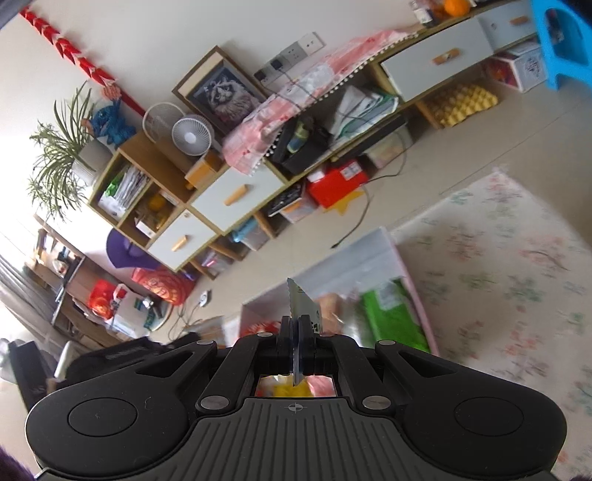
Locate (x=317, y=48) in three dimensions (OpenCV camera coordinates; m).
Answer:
(0.085, -0.843, 0.892)

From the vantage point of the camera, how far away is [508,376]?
0.17 meters

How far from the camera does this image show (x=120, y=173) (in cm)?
95.5

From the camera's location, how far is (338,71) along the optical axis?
2.502 ft

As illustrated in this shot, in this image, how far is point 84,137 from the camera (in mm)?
962

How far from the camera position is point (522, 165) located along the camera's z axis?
0.57 meters

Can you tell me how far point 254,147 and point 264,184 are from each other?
159 millimetres

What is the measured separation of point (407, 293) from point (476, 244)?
10.7 centimetres

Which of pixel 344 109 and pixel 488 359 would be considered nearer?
pixel 488 359

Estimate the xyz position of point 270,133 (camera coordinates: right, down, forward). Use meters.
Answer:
(-0.090, -0.420, 0.887)

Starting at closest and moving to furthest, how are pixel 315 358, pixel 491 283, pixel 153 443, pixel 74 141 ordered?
pixel 153 443 → pixel 315 358 → pixel 491 283 → pixel 74 141

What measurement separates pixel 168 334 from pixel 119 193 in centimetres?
83.6

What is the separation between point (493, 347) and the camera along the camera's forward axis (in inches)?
7.74

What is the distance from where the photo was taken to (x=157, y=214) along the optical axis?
47.98 inches

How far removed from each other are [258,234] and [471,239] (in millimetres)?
1034

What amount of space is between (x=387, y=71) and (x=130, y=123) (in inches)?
43.91

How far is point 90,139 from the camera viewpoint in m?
0.97

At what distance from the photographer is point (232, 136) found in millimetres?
987

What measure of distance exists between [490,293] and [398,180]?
76.5 centimetres

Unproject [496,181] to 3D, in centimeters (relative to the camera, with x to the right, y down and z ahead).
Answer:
(26.4, -9.7, 28.6)

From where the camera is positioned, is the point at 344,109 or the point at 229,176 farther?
the point at 229,176

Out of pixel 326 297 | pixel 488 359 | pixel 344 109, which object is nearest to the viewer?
pixel 488 359

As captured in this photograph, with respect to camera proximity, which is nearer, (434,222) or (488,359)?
(488,359)
